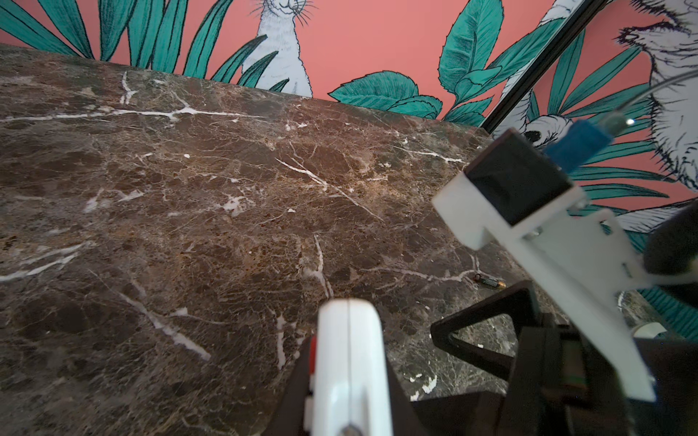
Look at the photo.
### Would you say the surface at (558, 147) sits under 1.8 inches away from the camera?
Nope.

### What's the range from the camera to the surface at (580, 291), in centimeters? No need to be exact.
~9 centimeters.

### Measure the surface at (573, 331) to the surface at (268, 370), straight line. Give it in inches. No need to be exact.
~8 inches.

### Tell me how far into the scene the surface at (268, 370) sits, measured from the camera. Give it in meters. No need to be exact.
~0.19 meters.

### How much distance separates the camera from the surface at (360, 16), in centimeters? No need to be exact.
~44 centimeters.

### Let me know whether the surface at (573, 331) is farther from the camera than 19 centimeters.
Nope.

